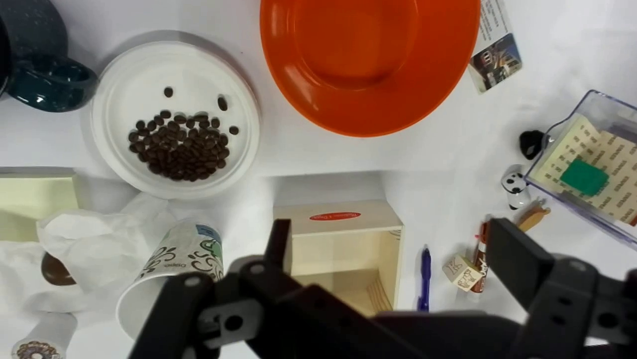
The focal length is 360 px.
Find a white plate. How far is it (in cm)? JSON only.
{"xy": [160, 65], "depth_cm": 31.5}
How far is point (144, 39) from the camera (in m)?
0.31
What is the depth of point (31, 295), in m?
0.39
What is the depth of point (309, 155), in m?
0.38
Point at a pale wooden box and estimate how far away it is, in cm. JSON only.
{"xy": [348, 232], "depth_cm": 36.0}
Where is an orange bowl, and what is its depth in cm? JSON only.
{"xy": [368, 56], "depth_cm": 33.2}
